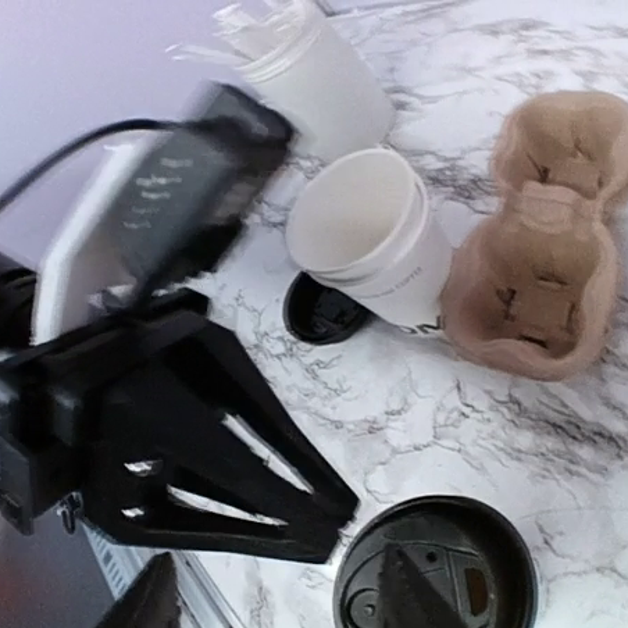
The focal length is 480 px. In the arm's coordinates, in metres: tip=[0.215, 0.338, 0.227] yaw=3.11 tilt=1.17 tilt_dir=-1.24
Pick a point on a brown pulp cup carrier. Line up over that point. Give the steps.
Brown pulp cup carrier: at (530, 291)
Spot straight below the gripper: (512, 572)
Offset right in the picture ≈ 0.055 m
Offset up in the picture ≈ 0.170 m
Picture right, in the arm's axes = (cos(yaw), sin(yaw)) = (cos(3.11), sin(3.11)) = (-1.000, 0.032)
Picture up, in the arm's axes = (-sin(yaw), cos(yaw)) = (-0.032, -1.000)
Move = offset right × picture right + offset up × picture up = 0.055 × (-1.000, 0.032) + 0.170 × (-0.032, -1.000) = (-0.060, -0.168) m
New position = tip + move = (0.215, 0.338) + (-0.060, -0.168) = (0.155, 0.170) m
Distance to move = √((-0.060)² + (-0.168)²) = 0.178 m
Already lined up (within 0.02 m)? 0.178 ≥ 0.02, so no
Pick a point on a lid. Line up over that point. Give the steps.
Lid: at (323, 316)
Spot straight below the gripper: (512, 572)
Offset right in the picture ≈ -0.116 m
Offset up in the picture ≈ 0.230 m
Picture right, in the arm's axes = (cos(yaw), sin(yaw)) = (cos(3.11), sin(3.11)) = (-1.000, 0.032)
Picture up, in the arm's axes = (-sin(yaw), cos(yaw)) = (-0.032, -1.000)
Move = offset right × picture right + offset up × picture up = -0.116 × (-1.000, 0.032) + 0.230 × (-0.032, -1.000) = (0.109, -0.234) m
New position = tip + move = (0.215, 0.338) + (0.109, -0.234) = (0.324, 0.104) m
Distance to move = √(0.109² + (-0.234)²) = 0.258 m
Already lined up (within 0.02 m)? 0.258 ≥ 0.02, so no
